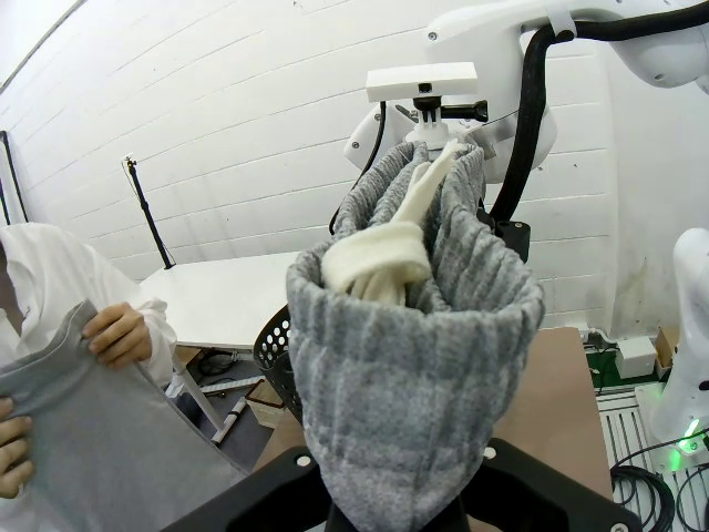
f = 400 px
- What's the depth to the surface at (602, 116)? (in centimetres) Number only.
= 133.1
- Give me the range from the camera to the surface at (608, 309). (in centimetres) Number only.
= 164.6
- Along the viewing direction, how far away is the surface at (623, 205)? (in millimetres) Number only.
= 1411
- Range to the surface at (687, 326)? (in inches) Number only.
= 19.4
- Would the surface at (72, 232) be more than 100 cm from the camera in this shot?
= Yes
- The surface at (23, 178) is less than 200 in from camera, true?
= Yes
